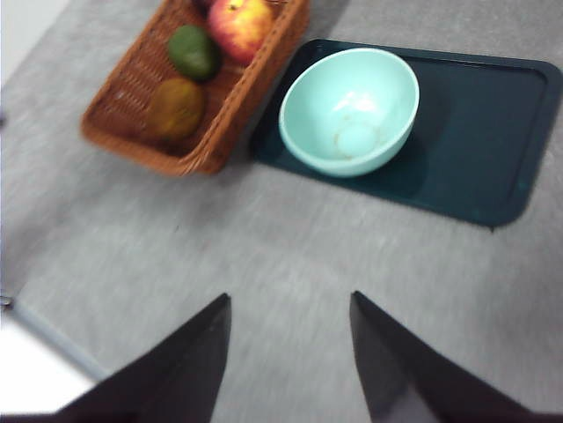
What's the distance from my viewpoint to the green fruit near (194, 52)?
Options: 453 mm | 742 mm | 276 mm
453 mm
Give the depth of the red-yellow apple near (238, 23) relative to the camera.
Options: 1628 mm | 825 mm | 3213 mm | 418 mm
418 mm
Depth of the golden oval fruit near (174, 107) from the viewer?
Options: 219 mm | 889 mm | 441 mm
441 mm
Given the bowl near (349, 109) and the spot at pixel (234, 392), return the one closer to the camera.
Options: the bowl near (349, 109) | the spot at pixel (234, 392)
the spot at pixel (234, 392)
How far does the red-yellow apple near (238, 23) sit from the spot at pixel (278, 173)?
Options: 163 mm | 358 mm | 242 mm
163 mm
